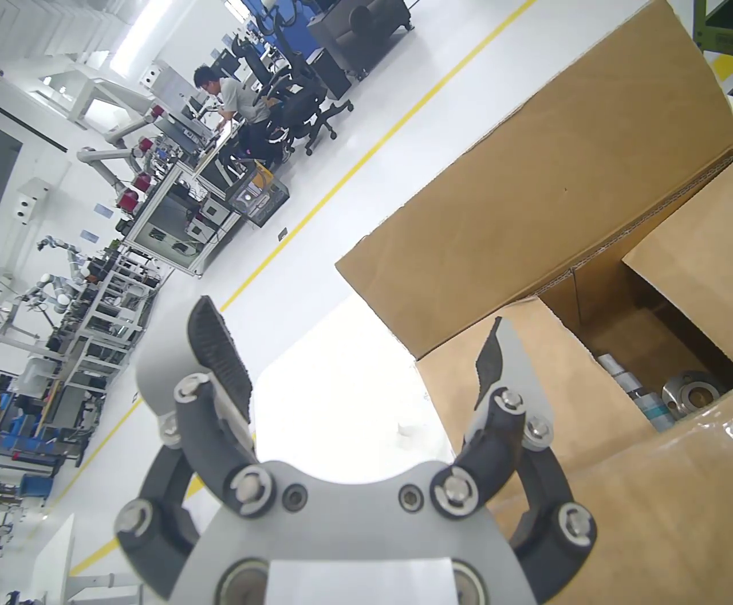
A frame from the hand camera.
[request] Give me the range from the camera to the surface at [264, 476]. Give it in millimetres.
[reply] 61 millimetres, roughly.
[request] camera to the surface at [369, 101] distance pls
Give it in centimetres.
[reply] Its depth is about 245.3 centimetres.
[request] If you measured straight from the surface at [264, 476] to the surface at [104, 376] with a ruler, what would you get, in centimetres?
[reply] I get 536.4 centimetres.
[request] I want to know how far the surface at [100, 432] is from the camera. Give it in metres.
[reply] It's roughly 3.254 metres from the lens.
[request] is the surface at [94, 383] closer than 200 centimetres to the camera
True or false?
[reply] false
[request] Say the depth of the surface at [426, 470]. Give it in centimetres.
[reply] The surface at [426, 470] sits about 6.5 centimetres away.
